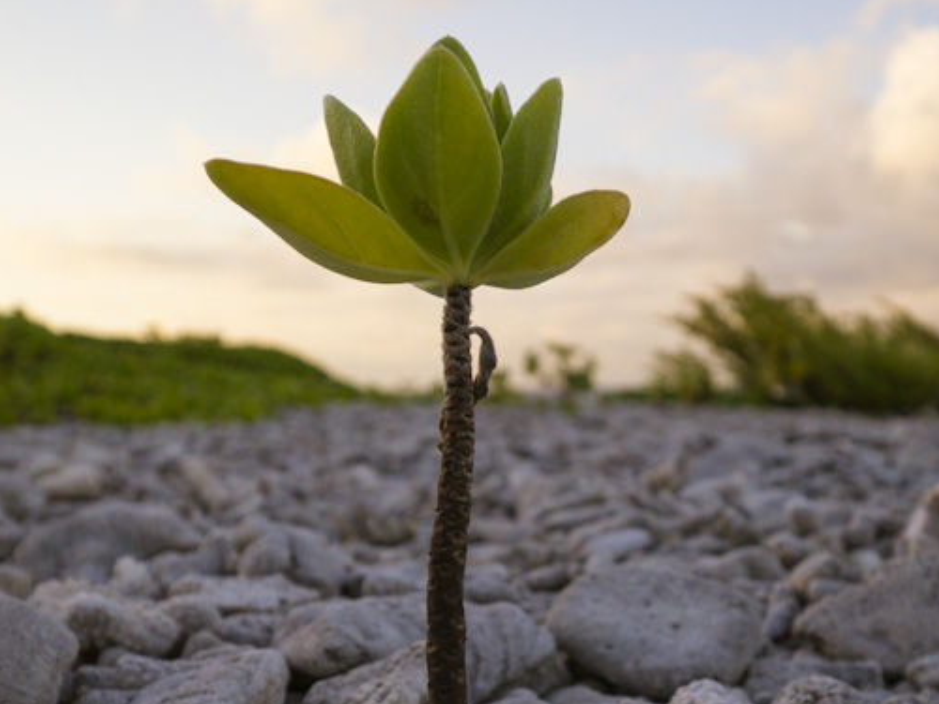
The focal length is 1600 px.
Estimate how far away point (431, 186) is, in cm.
34.4
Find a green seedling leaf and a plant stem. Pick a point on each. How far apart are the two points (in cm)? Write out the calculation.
Green seedling leaf: at (327, 224), depth ≈ 34.6 cm
Plant stem: at (453, 612), depth ≈ 37.0 cm
Gap across the image ≈ 8.8 cm
Depth gap = 37.0 - 34.6 = 2.4 cm
Distance = sqrt(gap across the image^2 + depth gap^2) = sqrt(8.8^2 + 2.4^2) = 9.1 cm
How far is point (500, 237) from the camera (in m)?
0.362
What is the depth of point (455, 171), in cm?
34.2
